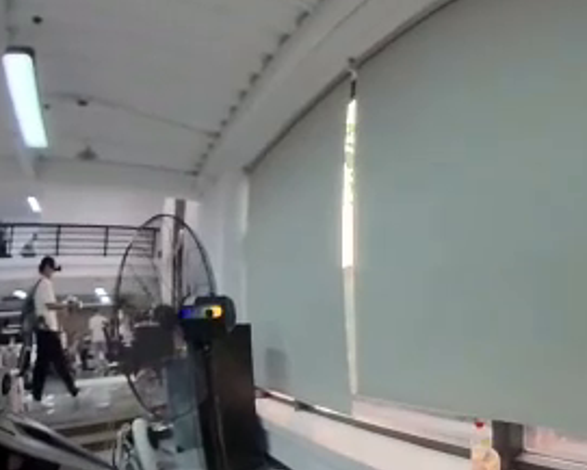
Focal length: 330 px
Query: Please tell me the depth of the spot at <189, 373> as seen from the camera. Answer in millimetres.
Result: 3081 millimetres
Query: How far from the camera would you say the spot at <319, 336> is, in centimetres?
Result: 215.4 centimetres
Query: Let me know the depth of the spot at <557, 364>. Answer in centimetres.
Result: 77.0 centimetres
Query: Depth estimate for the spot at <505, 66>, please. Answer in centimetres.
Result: 122.6 centimetres
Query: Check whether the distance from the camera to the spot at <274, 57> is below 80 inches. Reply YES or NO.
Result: NO
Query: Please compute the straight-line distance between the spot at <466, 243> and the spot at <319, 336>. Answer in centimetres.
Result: 125.6 centimetres
